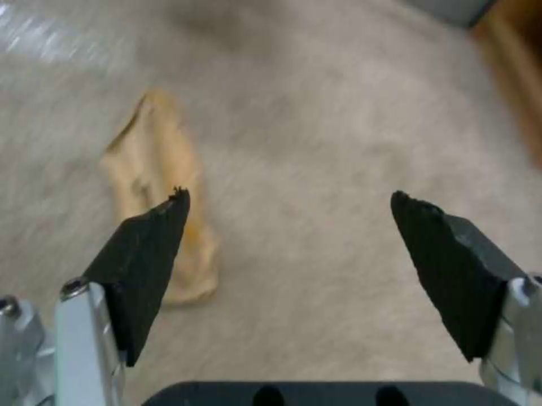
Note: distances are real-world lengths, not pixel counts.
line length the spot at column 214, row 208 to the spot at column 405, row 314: 26.6 cm
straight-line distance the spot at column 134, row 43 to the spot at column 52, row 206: 18.7 cm
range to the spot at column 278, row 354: 27.9 cm
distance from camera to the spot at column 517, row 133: 71.5 cm
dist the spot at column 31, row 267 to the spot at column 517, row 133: 99.0 cm
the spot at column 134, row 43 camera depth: 34.9 cm
